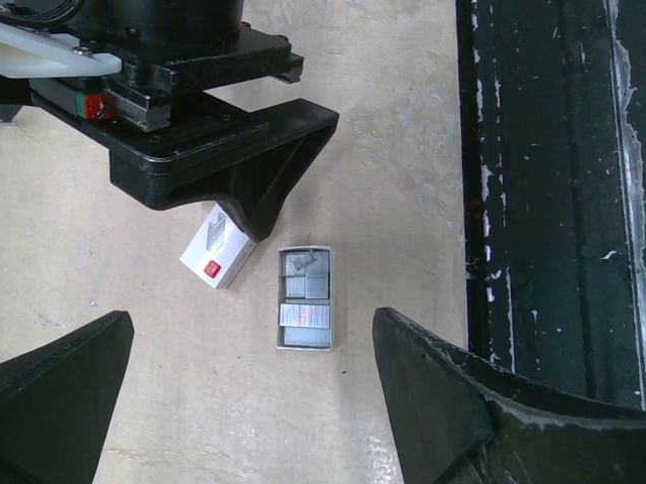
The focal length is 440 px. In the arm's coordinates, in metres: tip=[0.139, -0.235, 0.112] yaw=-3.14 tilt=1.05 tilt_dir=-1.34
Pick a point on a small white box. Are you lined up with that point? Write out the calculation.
Small white box: at (219, 249)
Going straight down, the gripper lands at: (317, 321)
Error right in the picture ≈ -0.056 m
Error up in the picture ≈ 0.039 m
Picture right, in the arm's axes = (cos(yaw), sin(yaw)) = (cos(-3.14), sin(-3.14)) = (-1.000, -0.002)
Picture up, in the arm's axes = (-sin(yaw), cos(yaw)) = (0.002, -1.000)
Move = error right × picture right + error up × picture up = -0.056 × (-1.000, -0.002) + 0.039 × (0.002, -1.000) = (0.056, -0.039) m
New position = tip + move = (0.139, -0.235) + (0.056, -0.039) = (0.195, -0.274) m
Distance to move = √(0.056² + (-0.039)²) = 0.068 m
Lined up (within 0.02 m)? 0.068 ≥ 0.02, so no
